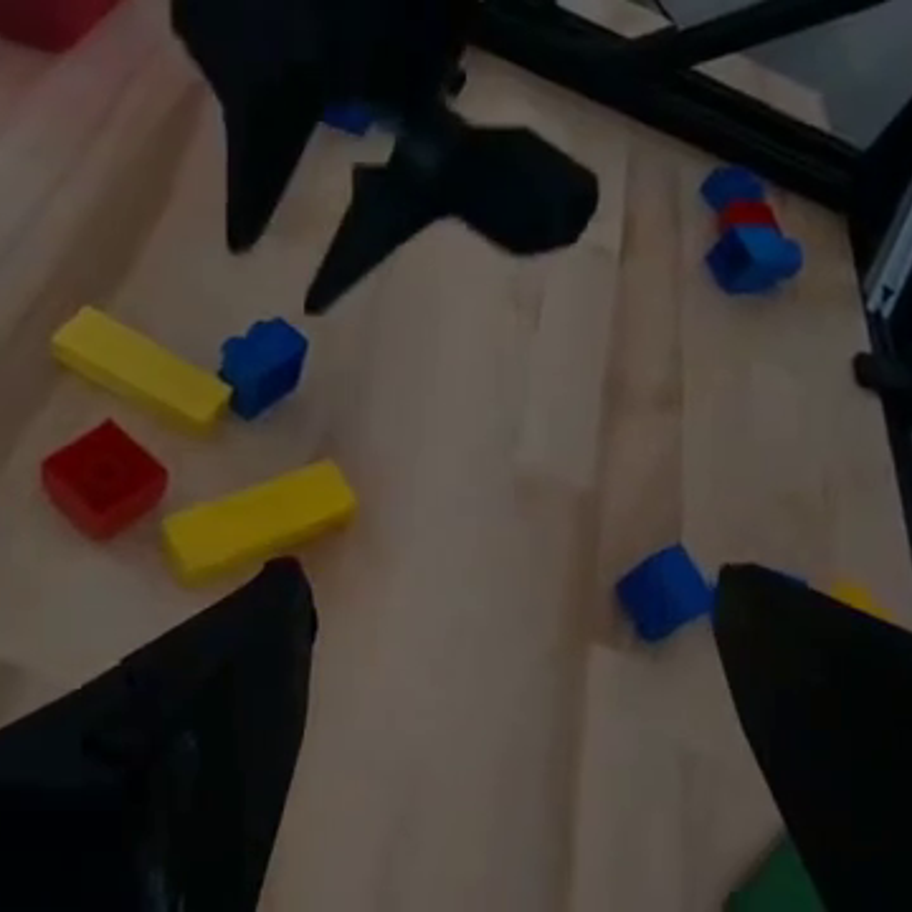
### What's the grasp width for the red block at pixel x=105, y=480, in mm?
36 mm.

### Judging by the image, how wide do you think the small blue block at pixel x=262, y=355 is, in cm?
3.6 cm.

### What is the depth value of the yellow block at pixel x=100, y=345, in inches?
13.4 in.

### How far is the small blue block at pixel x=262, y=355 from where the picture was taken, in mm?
342 mm.

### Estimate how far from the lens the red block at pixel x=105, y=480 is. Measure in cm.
30.1 cm.

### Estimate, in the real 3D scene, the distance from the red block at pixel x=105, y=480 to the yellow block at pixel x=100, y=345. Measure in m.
0.069 m.

